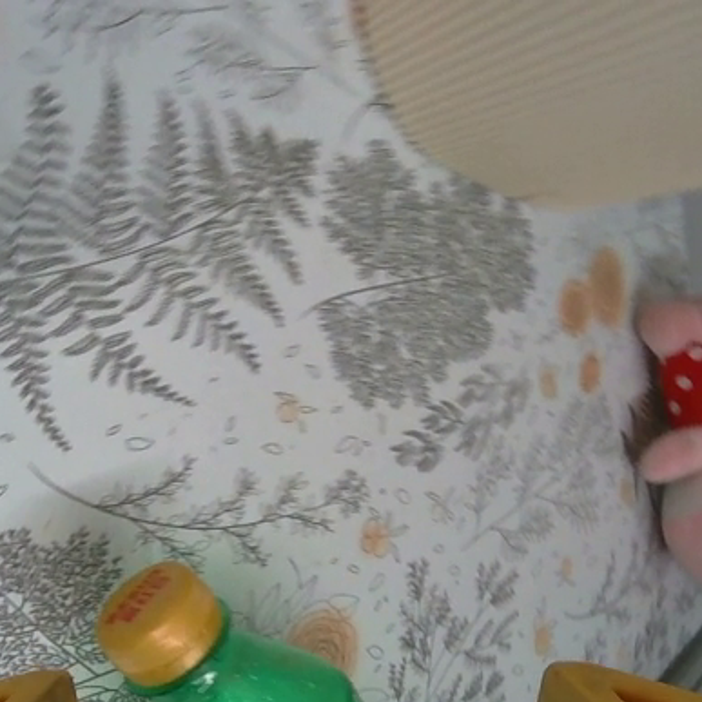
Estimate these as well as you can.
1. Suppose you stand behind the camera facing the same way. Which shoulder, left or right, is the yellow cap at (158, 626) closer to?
left
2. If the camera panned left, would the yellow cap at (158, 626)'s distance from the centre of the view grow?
no
